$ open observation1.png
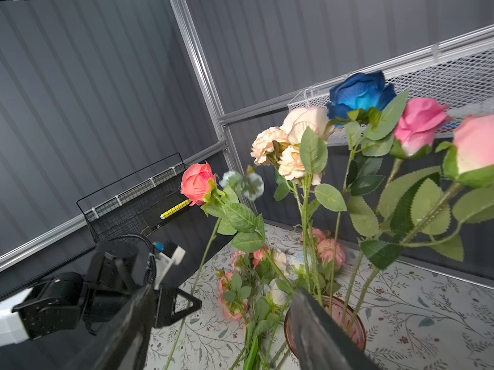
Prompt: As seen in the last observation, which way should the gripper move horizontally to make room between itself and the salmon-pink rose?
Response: left

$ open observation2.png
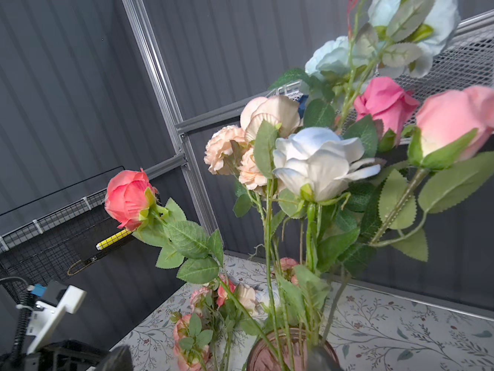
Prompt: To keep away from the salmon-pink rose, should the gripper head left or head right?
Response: right

